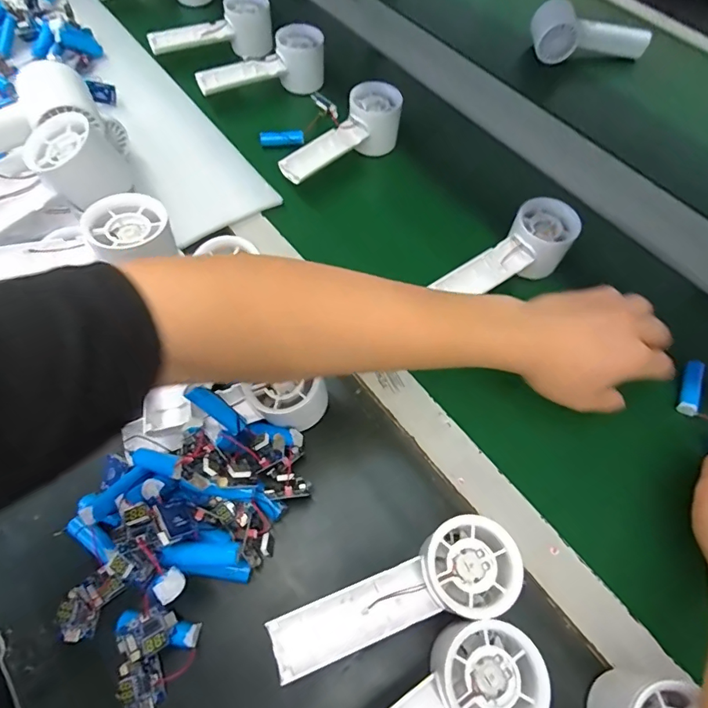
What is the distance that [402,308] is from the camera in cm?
26.7

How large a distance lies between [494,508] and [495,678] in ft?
0.367

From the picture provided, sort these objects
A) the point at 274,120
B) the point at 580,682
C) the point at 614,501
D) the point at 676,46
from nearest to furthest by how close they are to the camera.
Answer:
1. the point at 580,682
2. the point at 614,501
3. the point at 274,120
4. the point at 676,46

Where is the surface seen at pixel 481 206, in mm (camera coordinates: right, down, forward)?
(184, -212, 660)

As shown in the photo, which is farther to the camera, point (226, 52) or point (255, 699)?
point (226, 52)

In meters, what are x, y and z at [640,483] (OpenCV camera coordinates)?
(0.250, 0.113, 0.401)

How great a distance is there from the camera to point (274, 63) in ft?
1.859

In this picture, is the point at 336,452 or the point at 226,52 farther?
the point at 226,52

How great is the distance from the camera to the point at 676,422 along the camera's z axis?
396 mm

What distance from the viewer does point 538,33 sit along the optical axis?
24.34 inches

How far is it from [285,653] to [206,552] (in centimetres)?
7.8

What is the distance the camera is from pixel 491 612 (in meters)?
0.268

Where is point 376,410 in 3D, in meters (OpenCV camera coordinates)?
(0.018, 0.046, 0.374)

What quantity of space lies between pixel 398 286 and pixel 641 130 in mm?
668

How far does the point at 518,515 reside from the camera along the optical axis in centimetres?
34.3

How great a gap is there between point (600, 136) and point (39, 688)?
920 millimetres

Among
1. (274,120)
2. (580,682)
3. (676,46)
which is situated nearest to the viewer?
(580,682)

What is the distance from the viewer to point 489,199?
65.5 cm

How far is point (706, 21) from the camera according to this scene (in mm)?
755

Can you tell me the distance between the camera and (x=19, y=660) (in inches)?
11.61

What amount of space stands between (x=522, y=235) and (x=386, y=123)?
20.5cm

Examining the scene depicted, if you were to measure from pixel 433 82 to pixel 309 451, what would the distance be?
74.2 centimetres

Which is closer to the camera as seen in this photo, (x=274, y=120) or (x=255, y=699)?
(x=255, y=699)
